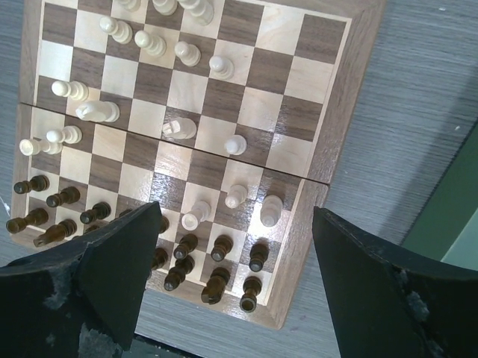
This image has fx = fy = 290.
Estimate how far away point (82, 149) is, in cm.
26.1
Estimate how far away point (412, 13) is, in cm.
22.1
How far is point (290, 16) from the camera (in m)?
0.21
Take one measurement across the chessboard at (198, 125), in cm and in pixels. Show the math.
Actual size ≈ 28.3 cm
Opposite edges: (21, 72), (335, 166)
Apparent size = √((335 - 21)² + (166 - 72)²) = 328 px
